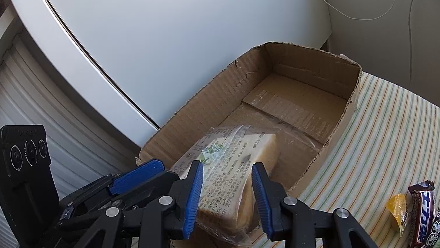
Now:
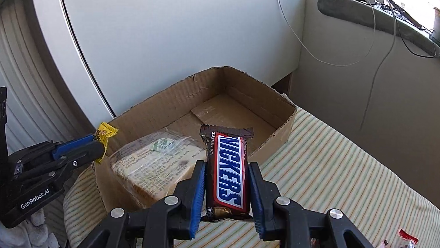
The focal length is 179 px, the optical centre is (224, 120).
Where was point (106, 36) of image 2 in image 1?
[124, 45]
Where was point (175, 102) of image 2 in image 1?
[223, 96]
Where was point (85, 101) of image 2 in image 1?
[121, 121]
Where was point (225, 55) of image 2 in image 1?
[260, 33]
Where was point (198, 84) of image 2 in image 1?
[243, 69]
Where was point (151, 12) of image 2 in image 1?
[166, 7]
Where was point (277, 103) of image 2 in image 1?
[336, 67]
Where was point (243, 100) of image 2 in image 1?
[296, 75]
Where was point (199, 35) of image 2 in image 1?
[226, 18]
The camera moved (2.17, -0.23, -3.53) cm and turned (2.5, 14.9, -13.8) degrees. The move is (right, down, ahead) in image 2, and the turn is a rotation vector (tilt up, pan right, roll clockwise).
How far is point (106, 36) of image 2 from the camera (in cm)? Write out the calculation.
In image 1: (124, 45)
Lens distortion: too large to triangulate
Depth by eye: about 19.2 cm
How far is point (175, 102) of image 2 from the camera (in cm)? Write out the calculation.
In image 1: (223, 96)
Lens distortion: small
Corrected for the turn = (223, 96) rotated by (-2.5, -14.9, 13.8) degrees = (181, 98)
Disparity in x = 181 - 175 = 6 px, too small to triangulate
Depth by eye: about 29.1 cm
